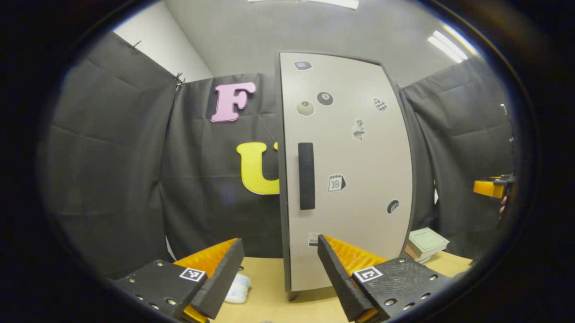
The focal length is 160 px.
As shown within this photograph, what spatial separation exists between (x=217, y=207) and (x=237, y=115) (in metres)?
0.66

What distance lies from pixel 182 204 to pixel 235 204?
35.1 centimetres

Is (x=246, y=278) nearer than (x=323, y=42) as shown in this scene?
Yes

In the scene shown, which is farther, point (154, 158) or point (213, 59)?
point (213, 59)

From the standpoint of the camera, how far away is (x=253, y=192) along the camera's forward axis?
855 millimetres

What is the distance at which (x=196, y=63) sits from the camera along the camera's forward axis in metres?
1.71

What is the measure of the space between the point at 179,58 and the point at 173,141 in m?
1.57

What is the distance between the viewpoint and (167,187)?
77.0cm

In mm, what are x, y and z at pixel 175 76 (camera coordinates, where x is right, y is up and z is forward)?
(-953, 832, 912)

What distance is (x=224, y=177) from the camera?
858 millimetres

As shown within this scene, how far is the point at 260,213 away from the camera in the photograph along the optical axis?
839 mm

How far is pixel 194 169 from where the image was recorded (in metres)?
0.84

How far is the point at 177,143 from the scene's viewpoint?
0.85m

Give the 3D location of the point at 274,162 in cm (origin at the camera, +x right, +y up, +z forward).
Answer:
(-7.1, -1.0, 88.6)

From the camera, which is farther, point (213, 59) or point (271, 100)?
point (213, 59)

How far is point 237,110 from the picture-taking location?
0.97 m

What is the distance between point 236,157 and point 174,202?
0.52m

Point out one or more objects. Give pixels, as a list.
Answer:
- cabinet door (346, 172)
- counter (272, 299)
